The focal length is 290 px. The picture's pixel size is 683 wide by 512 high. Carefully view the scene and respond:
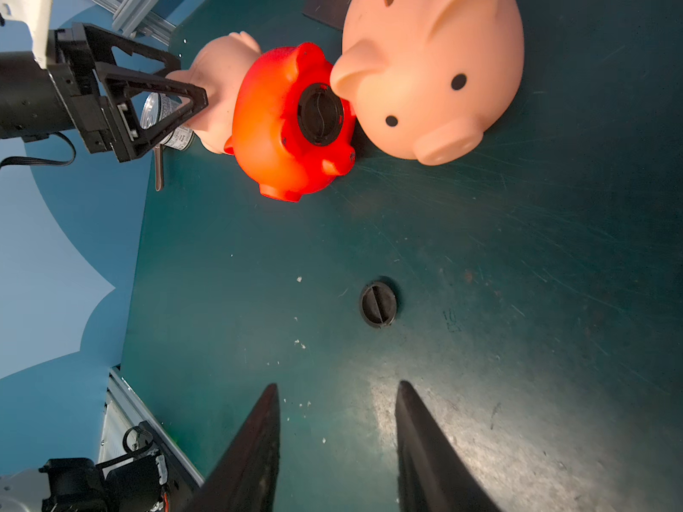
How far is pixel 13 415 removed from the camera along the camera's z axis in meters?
0.522

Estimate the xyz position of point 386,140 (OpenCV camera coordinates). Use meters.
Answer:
(0.028, -0.068, 0.179)

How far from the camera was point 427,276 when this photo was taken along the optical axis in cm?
22.5

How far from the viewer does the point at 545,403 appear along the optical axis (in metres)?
0.179

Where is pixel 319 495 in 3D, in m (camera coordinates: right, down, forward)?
(-0.021, 0.199, 0.266)

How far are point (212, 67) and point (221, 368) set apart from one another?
1.073 ft

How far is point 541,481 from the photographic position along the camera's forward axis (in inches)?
6.98

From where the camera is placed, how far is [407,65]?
0.469 ft

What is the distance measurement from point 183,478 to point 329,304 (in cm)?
32.4

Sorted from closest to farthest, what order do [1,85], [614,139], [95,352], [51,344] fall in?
[614,139] < [1,85] < [51,344] < [95,352]

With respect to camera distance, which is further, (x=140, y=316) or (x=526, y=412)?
(x=140, y=316)

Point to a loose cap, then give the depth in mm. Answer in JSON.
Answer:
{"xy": [378, 304], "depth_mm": 245}

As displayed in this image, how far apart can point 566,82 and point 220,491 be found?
0.841 ft

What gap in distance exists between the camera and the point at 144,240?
578 mm

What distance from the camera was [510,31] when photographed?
0.464ft

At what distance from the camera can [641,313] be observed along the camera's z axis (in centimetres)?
15.8

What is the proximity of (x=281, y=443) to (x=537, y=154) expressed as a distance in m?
0.324

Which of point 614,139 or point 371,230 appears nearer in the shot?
point 614,139

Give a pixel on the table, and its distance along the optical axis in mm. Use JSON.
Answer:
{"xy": [541, 266], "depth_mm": 184}
